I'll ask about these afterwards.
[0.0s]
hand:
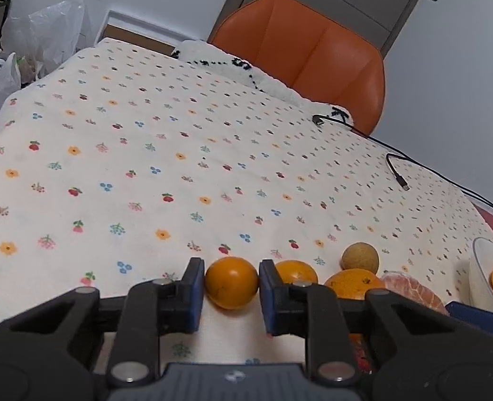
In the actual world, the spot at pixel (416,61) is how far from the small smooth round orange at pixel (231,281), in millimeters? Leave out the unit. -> 1689
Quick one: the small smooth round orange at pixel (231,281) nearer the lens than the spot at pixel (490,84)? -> Yes
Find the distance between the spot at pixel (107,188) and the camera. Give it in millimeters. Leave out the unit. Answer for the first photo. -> 188
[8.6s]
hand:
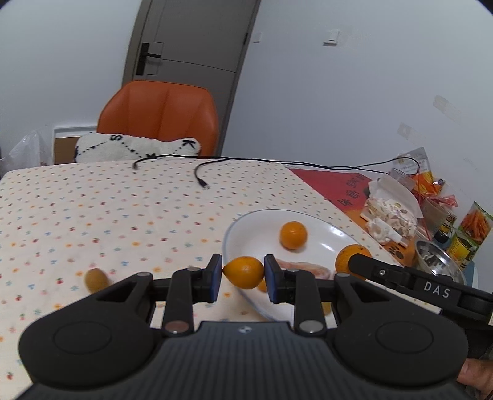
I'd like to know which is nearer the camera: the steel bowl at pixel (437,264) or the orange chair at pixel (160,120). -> steel bowl
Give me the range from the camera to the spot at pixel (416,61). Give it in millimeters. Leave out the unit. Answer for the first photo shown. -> 1453
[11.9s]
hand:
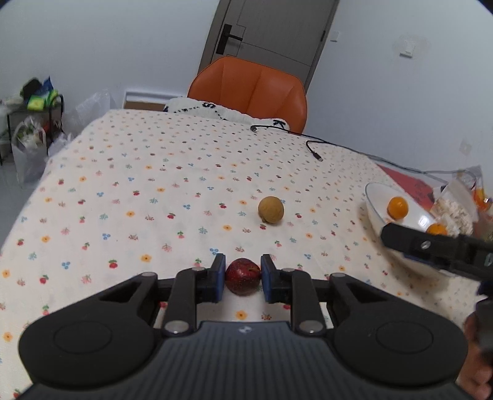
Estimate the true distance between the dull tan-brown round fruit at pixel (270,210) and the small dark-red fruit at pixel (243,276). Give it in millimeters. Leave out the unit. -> 96
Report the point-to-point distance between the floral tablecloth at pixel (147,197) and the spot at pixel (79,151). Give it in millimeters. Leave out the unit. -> 135
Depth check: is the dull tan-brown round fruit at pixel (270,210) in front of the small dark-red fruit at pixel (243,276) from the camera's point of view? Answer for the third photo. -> No
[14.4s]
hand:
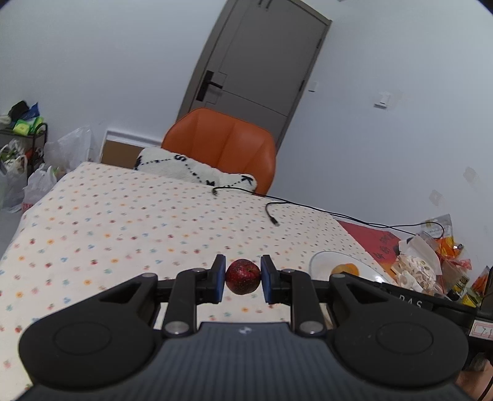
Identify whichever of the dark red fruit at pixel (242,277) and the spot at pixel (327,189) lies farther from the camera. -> spot at pixel (327,189)
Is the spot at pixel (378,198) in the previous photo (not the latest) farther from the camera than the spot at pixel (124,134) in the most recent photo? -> No
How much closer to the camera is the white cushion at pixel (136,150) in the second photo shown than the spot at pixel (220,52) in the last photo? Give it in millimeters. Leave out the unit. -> 650
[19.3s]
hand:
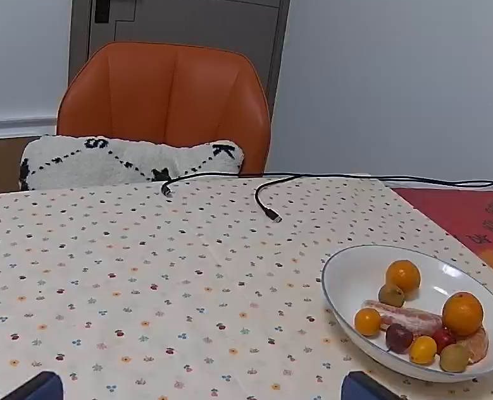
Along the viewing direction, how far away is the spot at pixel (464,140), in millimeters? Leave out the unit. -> 1175
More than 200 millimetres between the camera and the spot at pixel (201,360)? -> Yes
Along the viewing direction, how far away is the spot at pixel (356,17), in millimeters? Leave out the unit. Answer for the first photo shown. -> 1539
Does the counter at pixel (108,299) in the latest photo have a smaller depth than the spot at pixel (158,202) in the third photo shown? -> No
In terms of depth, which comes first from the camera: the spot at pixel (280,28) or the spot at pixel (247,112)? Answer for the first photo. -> spot at pixel (247,112)
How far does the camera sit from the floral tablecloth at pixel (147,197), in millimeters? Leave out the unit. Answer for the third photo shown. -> 207
